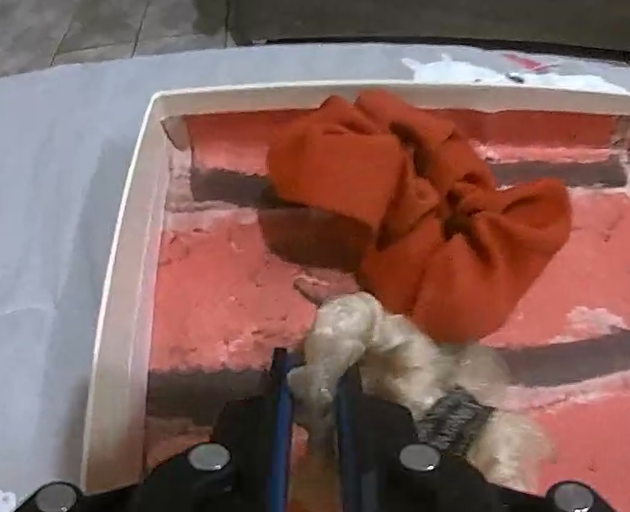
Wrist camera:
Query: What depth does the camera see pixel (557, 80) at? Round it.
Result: It's roughly 24cm from the lens.
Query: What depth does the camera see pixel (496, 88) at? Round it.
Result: It's roughly 18cm from the lens.
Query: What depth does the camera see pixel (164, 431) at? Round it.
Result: It's roughly 14cm from the lens.
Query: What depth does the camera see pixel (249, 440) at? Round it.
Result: It's roughly 9cm from the lens.
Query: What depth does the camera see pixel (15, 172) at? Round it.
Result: It's roughly 19cm from the lens.
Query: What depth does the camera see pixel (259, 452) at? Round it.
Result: It's roughly 8cm from the lens.
